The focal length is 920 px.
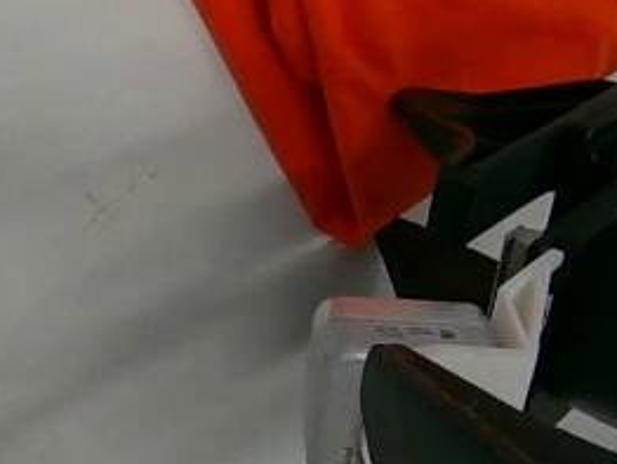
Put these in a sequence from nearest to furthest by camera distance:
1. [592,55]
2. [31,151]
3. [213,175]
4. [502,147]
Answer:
[502,147] → [31,151] → [213,175] → [592,55]

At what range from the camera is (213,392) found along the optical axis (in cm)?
33.7

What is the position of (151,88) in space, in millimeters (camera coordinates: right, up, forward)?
(-55, 51, 322)

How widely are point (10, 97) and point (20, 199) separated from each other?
0.033m

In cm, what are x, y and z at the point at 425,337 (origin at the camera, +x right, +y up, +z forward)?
(2.6, -2.5, 22.3)

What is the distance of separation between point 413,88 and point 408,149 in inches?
0.89

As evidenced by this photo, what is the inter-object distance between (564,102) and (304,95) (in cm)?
9.1

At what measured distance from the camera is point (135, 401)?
1.044 ft

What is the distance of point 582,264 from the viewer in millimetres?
262

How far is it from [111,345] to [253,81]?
109 mm

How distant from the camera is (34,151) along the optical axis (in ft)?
0.971

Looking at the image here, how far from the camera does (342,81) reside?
0.340 meters

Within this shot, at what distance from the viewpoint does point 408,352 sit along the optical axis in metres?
0.142

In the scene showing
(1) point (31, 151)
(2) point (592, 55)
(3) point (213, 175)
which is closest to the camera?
(1) point (31, 151)

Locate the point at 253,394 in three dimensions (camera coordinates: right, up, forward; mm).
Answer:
(-21, -61, 347)

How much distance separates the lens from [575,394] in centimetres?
27.0

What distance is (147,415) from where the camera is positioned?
0.321 meters

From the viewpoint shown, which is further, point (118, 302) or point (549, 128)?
point (118, 302)

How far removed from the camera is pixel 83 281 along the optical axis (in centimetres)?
30.7

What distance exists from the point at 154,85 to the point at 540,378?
0.519 ft

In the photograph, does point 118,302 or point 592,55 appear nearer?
point 118,302

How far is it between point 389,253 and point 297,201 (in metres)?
0.039

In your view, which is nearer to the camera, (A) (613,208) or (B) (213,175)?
(A) (613,208)
